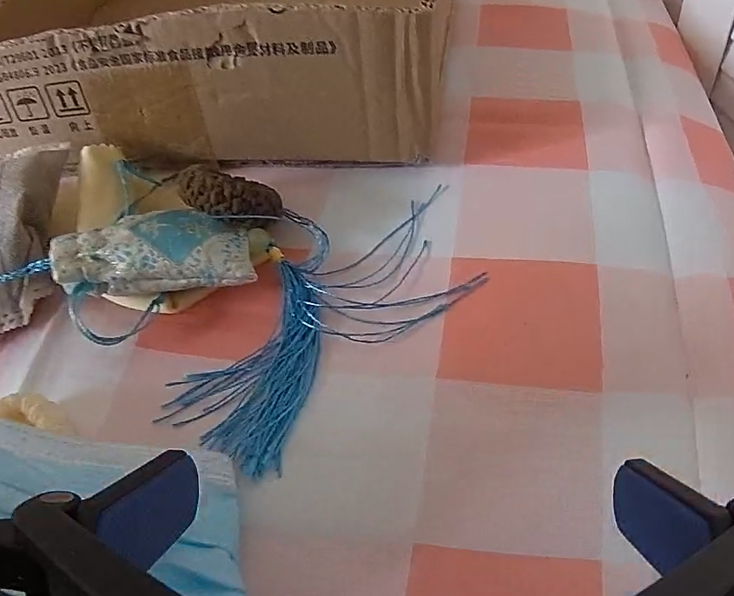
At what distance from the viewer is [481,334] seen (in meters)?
0.222

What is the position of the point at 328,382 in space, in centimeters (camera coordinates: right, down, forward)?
(-1.3, 2.8, 21.5)

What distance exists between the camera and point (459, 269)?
24.3cm

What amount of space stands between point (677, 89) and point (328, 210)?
0.208 meters

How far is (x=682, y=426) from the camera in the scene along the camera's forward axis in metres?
0.192

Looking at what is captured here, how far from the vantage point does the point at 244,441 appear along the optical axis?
20.3cm

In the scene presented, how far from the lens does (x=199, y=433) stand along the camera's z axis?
0.206 m

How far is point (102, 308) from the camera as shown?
242mm

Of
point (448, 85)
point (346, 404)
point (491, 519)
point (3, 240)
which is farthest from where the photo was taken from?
point (448, 85)

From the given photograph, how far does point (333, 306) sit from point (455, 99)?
141 millimetres

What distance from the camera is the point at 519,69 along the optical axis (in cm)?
33.0

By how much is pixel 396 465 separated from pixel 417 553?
0.029 metres

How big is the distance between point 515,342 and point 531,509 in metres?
0.061

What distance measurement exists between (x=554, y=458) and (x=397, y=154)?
0.144 m

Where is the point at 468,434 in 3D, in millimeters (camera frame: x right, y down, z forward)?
(31, 43, 198)

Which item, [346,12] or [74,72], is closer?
[346,12]

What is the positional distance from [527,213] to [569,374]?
0.079 metres

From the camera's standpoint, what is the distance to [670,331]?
0.216m

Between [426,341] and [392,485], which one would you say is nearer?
[392,485]

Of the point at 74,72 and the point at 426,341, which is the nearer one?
the point at 426,341

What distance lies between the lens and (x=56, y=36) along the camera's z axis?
239 mm

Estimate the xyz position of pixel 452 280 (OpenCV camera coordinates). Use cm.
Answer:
(3.1, -0.7, 24.0)

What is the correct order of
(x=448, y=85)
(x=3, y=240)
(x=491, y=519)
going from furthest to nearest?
(x=448, y=85), (x=3, y=240), (x=491, y=519)
